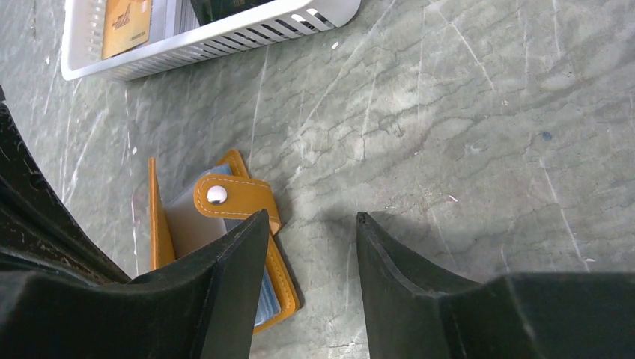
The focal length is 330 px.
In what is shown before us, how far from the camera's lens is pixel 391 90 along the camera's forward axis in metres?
0.15

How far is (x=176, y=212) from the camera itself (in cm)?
21.6

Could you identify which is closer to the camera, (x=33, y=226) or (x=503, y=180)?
(x=503, y=180)

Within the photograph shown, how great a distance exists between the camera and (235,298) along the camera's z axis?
93mm

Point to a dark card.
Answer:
[225,7]

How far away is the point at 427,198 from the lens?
13.9cm

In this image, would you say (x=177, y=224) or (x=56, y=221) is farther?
(x=177, y=224)

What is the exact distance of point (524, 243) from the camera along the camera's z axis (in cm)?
11.8

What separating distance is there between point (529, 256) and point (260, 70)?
0.17 metres

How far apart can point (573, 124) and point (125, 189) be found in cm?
30.9

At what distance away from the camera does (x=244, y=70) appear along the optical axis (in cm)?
20.6

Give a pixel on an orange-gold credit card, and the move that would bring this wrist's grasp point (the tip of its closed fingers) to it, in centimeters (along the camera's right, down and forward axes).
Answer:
[126, 26], offset (-15.4, -14.1, 11.1)

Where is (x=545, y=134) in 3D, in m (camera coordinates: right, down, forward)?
(0.081, -0.016, 0.117)

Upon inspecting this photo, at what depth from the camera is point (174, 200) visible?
225mm

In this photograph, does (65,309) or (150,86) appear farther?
(150,86)

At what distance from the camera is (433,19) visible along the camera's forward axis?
0.14m

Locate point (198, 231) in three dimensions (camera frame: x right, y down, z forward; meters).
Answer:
(-0.077, 0.033, 0.201)

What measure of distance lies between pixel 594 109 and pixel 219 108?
7.73 inches
